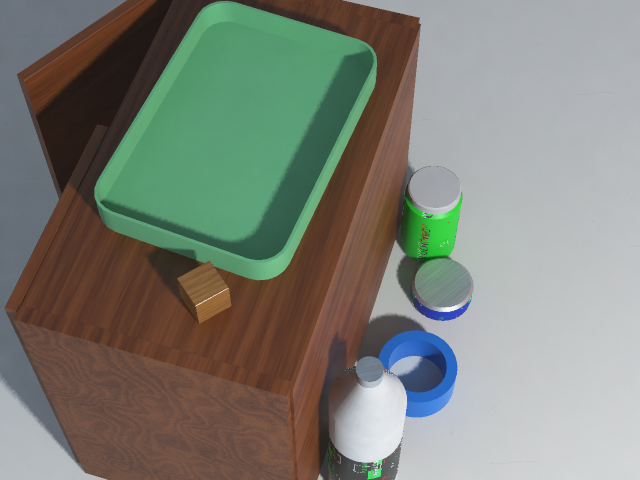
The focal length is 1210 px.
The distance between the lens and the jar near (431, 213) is 161 cm.
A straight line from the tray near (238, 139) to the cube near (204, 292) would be 21 cm long.
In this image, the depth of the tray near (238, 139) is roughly 131 cm.
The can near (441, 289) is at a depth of 166 cm.
